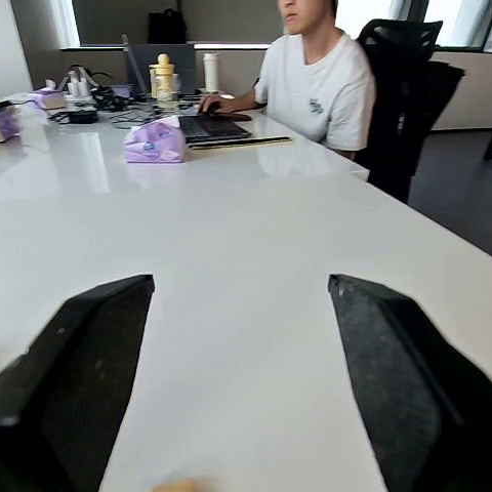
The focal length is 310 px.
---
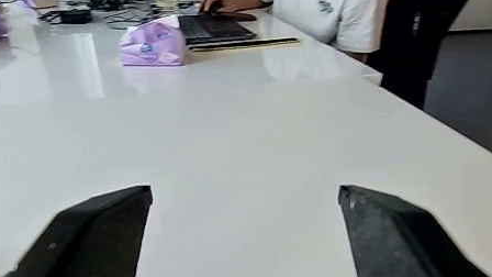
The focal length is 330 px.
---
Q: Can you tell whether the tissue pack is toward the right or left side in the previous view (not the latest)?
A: left
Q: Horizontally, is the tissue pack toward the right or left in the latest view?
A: left
